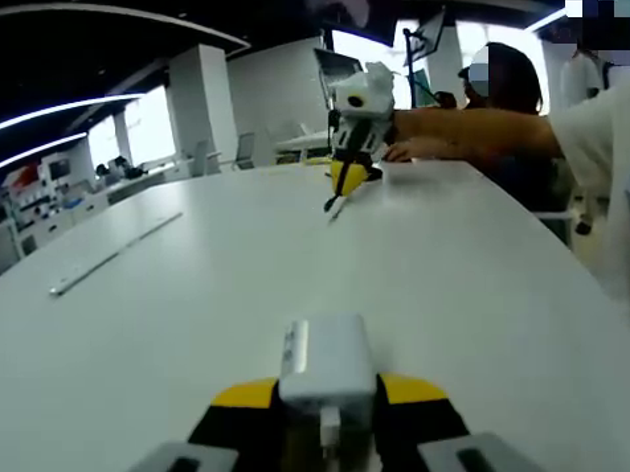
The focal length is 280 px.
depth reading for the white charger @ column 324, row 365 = 3.6 inches
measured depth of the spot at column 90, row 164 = 197.6 inches
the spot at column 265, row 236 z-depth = 12.5 inches
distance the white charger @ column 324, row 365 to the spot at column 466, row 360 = 3.2 inches
